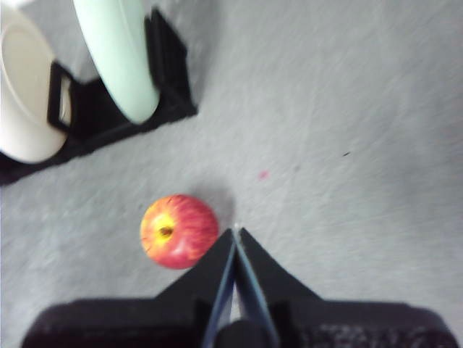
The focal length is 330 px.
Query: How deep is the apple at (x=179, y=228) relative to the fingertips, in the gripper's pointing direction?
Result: 0.147 m
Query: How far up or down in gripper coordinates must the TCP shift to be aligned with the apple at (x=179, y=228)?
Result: Down by 0.084 m
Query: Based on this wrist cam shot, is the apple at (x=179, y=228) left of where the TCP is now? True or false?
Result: True
